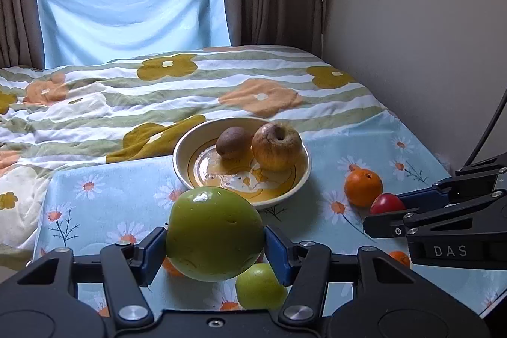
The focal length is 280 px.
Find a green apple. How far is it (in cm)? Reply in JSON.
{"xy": [215, 237], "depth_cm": 12.6}
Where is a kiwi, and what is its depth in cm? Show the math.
Pixel: (234, 143)
Opposite edges: (220, 156), (246, 130)
Apparent span = √((246 - 220)² + (156 - 130)²) = 37 px
Actual span ≈ 5.8 cm
Depth = focal length × actual span / apparent span = 280 × 5.8 / 37 = 43.9 cm
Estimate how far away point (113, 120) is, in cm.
90.6
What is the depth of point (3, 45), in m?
1.125
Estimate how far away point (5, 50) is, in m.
1.149
